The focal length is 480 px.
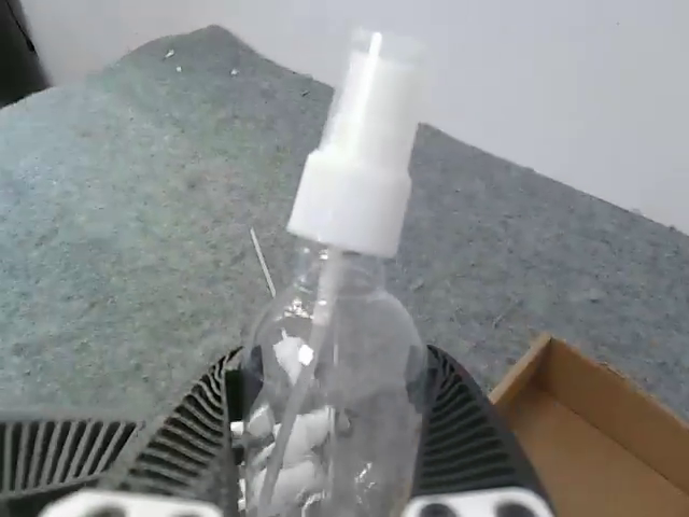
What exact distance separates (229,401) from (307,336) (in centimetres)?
2.2

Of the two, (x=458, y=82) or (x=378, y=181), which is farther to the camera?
(x=458, y=82)

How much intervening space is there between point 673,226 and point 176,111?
453 mm

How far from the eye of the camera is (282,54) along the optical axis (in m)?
0.527

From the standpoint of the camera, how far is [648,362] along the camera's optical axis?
0.313 meters

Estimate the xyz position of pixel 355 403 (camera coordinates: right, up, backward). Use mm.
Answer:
(0, -33, -112)

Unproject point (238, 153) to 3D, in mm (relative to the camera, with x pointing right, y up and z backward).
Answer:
(-106, 96, -441)

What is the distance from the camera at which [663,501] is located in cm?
25.7

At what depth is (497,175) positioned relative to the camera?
422mm

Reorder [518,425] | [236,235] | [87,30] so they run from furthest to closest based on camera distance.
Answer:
[87,30] → [236,235] → [518,425]

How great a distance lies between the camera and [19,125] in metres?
0.468

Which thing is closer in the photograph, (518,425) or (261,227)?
(518,425)

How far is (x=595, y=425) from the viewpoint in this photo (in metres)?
0.286

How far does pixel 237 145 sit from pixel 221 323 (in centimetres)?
19.1

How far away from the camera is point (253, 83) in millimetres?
514

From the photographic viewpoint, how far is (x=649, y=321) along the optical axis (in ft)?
1.095

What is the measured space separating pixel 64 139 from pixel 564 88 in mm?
437
